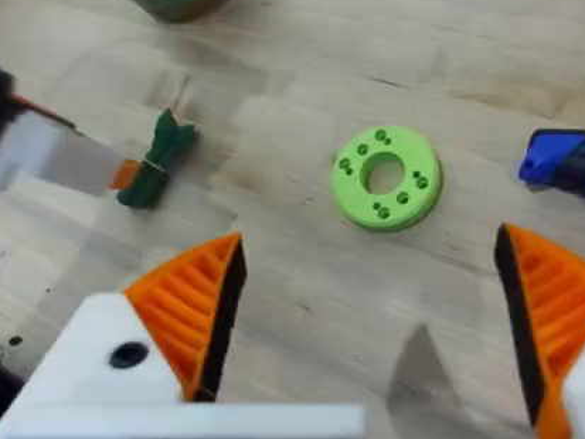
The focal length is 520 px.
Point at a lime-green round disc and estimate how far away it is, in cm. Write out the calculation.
Location: (381, 213)
Edges: (332, 178), (441, 178)
Size in the image = 441 - 332 = 109 px
True size ≈ 9.0 cm
Depth = focal length * true size / size in the image = 520 * 9.0 / 109 = 42.9 cm
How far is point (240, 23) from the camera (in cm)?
54.9
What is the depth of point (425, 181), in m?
0.413
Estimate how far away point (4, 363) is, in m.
0.499
